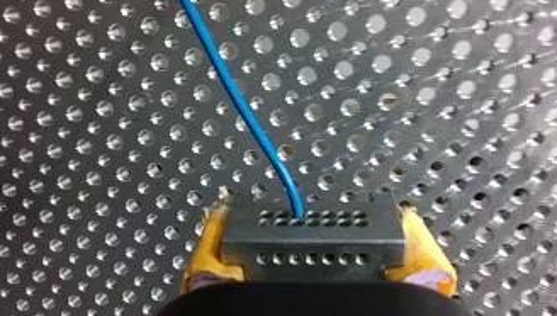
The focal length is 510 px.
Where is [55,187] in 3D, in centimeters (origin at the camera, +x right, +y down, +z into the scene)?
(-13.7, 1.8, 32.3)

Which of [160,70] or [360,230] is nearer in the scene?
[360,230]

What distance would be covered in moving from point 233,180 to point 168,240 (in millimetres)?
59

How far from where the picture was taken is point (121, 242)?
324mm

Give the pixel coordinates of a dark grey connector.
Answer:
(311,252)

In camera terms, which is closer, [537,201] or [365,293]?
[365,293]

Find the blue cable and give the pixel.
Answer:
(223,75)

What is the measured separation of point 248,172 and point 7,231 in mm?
168

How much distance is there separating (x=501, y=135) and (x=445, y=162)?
0.102 ft

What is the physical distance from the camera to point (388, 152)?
0.274m

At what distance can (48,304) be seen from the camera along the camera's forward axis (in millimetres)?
353

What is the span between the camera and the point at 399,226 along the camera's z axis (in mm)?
114

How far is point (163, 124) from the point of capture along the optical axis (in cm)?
29.6

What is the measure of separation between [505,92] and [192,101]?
0.544 feet

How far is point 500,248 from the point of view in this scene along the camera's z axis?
276 millimetres

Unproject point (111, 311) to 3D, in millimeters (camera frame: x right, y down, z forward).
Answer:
(-109, 100, 341)

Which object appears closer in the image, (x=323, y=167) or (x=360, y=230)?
(x=360, y=230)

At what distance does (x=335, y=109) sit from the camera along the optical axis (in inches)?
10.77

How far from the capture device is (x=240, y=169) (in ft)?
0.966
